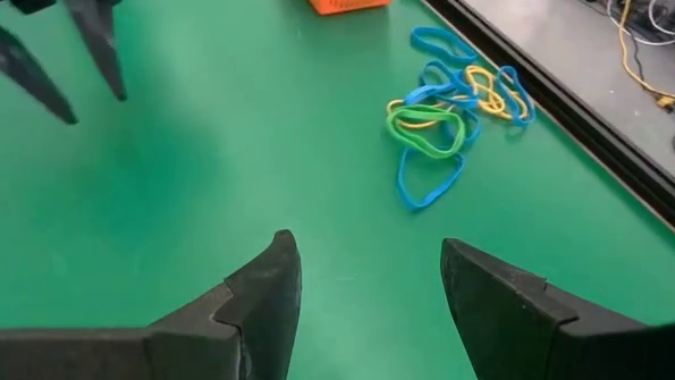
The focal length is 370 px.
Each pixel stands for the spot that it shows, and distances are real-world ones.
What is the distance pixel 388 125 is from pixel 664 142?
193.0 cm

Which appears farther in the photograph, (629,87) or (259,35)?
(629,87)

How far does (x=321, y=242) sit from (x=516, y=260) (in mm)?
138

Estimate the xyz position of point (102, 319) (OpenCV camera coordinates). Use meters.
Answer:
(-0.134, 0.074, 0.210)

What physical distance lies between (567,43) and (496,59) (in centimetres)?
210.5

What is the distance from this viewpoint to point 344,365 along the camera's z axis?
208 millimetres

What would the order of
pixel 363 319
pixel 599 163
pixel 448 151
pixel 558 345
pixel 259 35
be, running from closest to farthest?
pixel 558 345
pixel 363 319
pixel 448 151
pixel 599 163
pixel 259 35

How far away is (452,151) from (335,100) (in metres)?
0.113

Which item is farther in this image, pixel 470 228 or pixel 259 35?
pixel 259 35

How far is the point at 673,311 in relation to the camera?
0.246 metres

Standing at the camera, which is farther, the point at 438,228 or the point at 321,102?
the point at 321,102

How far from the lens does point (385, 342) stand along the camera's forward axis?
0.218 metres

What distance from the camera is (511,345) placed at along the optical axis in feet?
0.238

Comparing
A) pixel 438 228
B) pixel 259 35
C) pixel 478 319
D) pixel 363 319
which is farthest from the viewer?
pixel 259 35

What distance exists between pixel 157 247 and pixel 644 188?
0.378 meters

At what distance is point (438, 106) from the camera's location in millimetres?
330

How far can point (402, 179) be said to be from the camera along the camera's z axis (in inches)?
11.30

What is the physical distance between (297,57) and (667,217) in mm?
346

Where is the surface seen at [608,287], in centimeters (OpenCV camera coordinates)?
(18.8, 6.8, 25.2)

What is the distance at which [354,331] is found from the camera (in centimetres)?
21.9

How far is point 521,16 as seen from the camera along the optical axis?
2166 millimetres

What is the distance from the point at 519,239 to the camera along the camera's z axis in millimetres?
267

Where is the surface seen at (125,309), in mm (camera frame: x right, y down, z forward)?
(-123, 69, 214)
